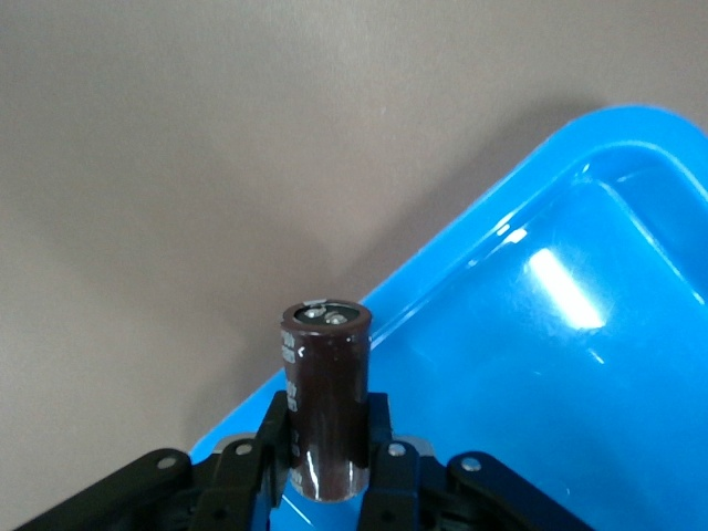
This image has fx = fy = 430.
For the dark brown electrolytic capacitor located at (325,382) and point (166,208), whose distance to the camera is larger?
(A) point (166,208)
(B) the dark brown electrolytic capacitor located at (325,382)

(A) point (166,208)

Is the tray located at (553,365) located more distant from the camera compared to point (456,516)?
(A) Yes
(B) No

(A) Yes

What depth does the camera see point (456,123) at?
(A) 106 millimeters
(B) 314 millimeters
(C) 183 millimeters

(C) 183 millimeters

